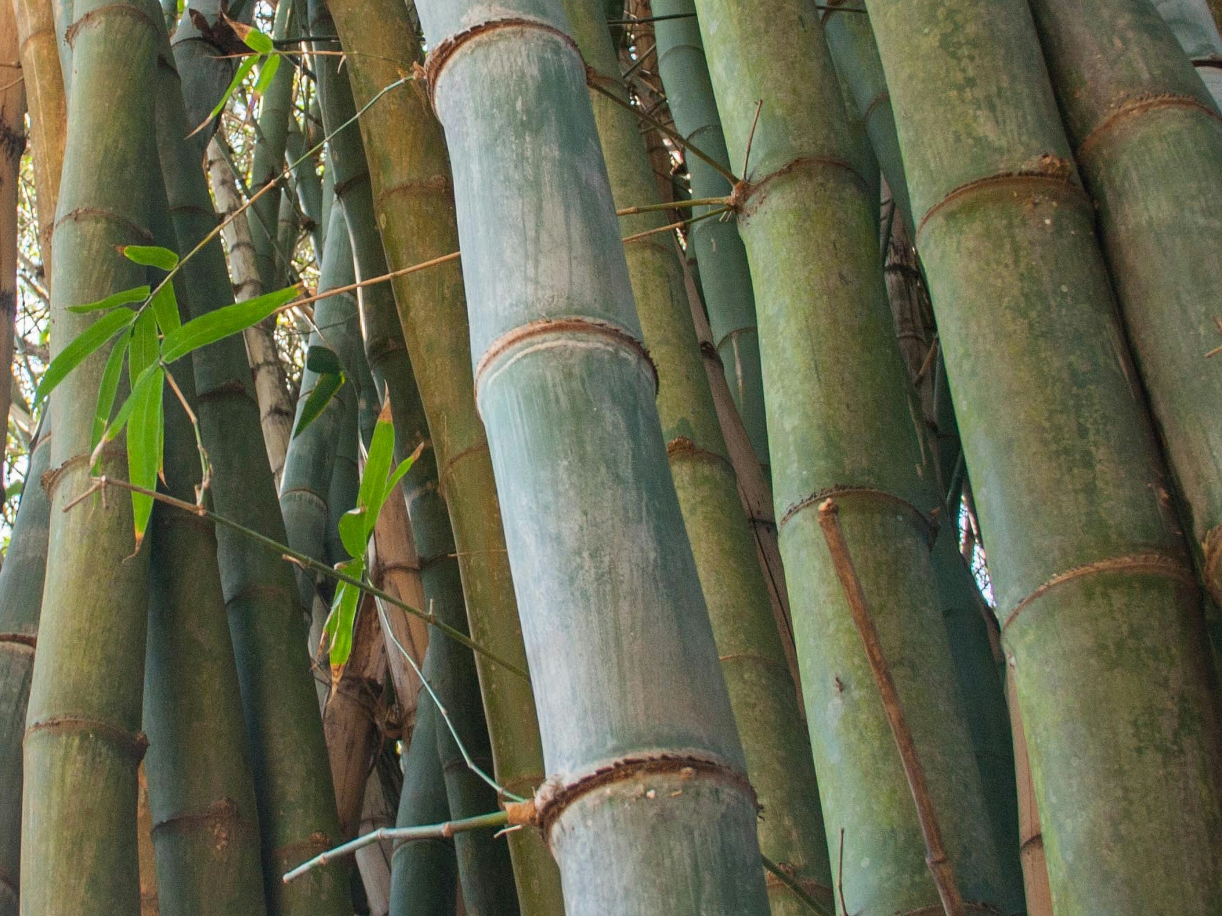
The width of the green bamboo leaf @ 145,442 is 0.02 metres.
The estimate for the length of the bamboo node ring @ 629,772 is 0.11 metres.
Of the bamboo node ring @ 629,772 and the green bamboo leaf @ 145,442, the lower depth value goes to the bamboo node ring.
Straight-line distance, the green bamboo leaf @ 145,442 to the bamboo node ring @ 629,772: 0.51 metres.
